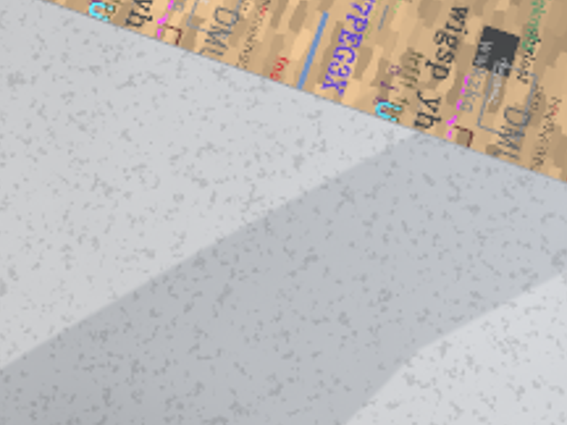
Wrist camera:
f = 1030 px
Input: What is the distance between point (544,358) and point (450,352), measured point to point in cm? Roughly is fine. Just the number.
Output: 4
Input: I'm trying to figure out how much farther back point (87,6) is than point (450,352). Any idea in cm? Roughly is fine. Just the number.
Output: 88
Input: Find out if point (148,245) is farther than 60 cm from the camera
Output: no
Input: How far is point (51,323) from me, looking through this camera in cm? Roughly is fine. Just the number.
Output: 38
Input: What depth does the camera see point (221,266) at in cm? Roughly is fine. Just the number.
Output: 40
Input: What's the distance from my viewpoint to point (103,381) in cm? Roughly is fine. Just the number.
Output: 37
Input: At what distance from the camera does point (544,358) appear in cm? Roughly is fine. Just the number.
Output: 41
Input: In the actual world, point (221,266) is how far from point (148,245) in cm? Roughly is fine. Just the number.
Output: 3
